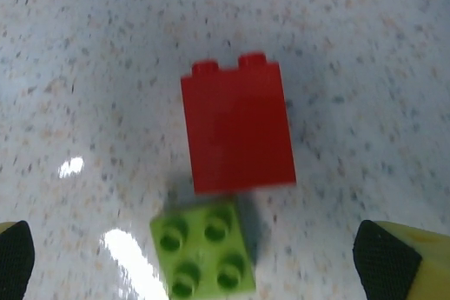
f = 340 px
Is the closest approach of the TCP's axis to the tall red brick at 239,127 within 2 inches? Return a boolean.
True
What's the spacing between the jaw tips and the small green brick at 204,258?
30 millimetres
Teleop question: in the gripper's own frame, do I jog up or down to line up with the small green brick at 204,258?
Down
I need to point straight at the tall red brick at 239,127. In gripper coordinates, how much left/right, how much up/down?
14 millimetres to the right and 21 millimetres up
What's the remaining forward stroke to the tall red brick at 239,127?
25 millimetres
